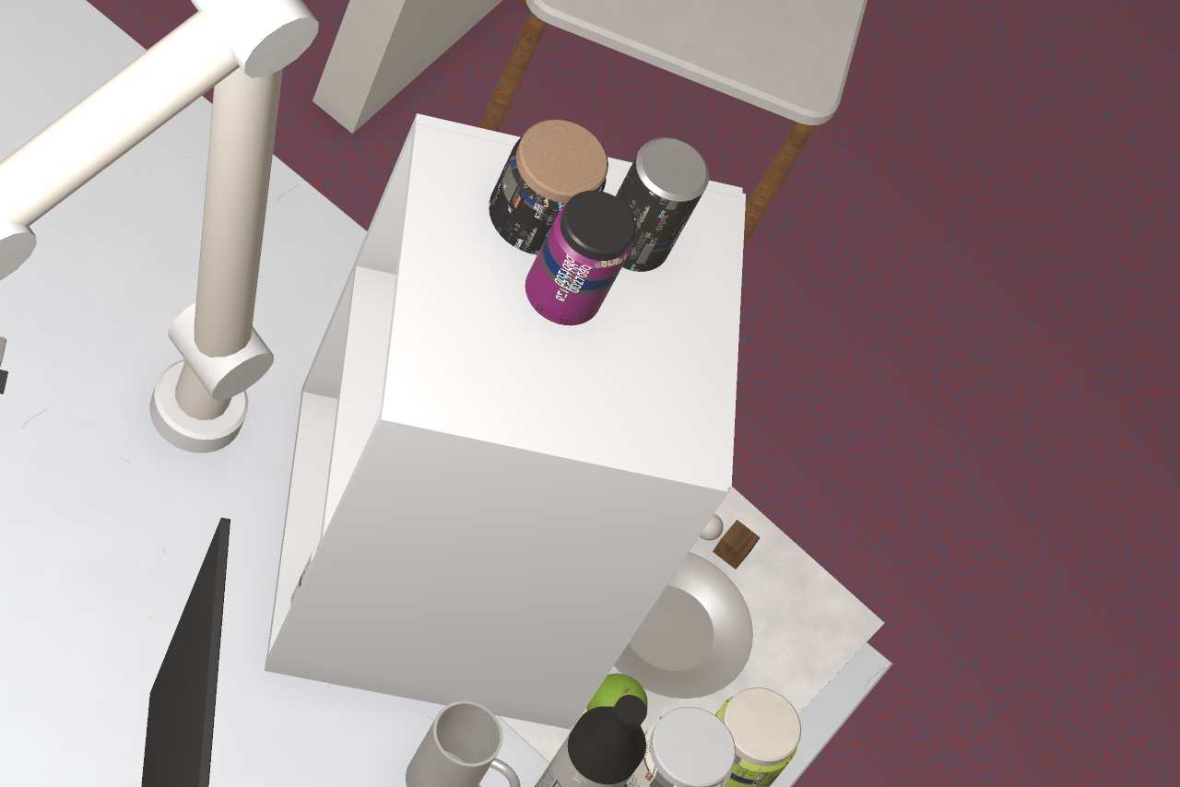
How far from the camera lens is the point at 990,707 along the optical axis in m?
4.53

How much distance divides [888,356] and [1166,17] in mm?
885

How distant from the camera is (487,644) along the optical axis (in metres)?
3.12

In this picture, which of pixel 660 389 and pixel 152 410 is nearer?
pixel 660 389

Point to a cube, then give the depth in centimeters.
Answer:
[736,544], 338.8 centimeters

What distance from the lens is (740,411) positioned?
15.302 feet

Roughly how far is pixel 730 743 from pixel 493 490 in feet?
1.42

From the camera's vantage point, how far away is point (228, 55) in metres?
2.65

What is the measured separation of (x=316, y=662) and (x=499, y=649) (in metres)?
0.18

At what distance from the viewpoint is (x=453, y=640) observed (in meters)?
3.12

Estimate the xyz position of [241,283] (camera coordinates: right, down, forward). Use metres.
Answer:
(-0.318, -0.100, 3.041)

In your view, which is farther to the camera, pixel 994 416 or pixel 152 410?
pixel 994 416

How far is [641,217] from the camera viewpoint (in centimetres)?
288.4

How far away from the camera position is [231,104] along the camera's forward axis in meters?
2.75

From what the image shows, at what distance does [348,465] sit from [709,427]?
1.186 ft

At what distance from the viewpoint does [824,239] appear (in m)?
4.86

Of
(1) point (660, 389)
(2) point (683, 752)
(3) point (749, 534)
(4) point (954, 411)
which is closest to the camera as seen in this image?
(1) point (660, 389)

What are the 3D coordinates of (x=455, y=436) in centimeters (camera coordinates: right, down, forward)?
(-11.3, 3.6, 281.3)
